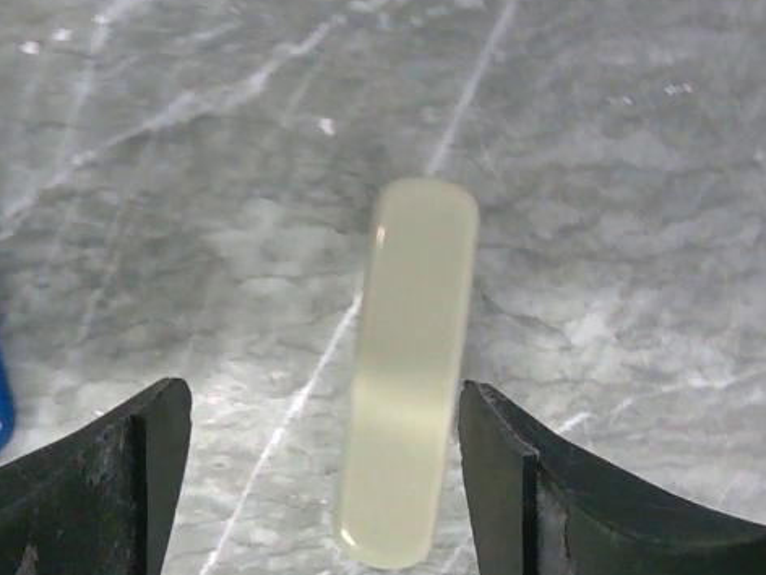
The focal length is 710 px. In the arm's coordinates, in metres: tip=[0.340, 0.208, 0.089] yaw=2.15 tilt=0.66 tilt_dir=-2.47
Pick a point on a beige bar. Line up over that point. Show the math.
Beige bar: pixel (416, 298)
Going straight down, the gripper lands at: (352, 313)
Offset right in the image ~ 0.020 m
Offset up in the image ~ 0.014 m
Image right, in the arm's axes = (cos(yaw), sin(yaw)) = (cos(2.15), sin(2.15)) = (-0.547, 0.837)
Image up, in the arm's axes = (-sin(yaw), cos(yaw)) = (-0.837, -0.547)
Move = offset right * image right + offset up * image up = 0.020 * (-0.547, 0.837) + 0.014 * (-0.837, -0.547) = (-0.023, 0.009) m
New position = tip + move = (0.340, 0.208) + (-0.023, 0.009) = (0.317, 0.217) m
Length of the move = sqrt((-0.023)**2 + 0.009**2) = 0.025 m
Lined up to begin with (within 0.02 m)? 0.025 >= 0.02, so no
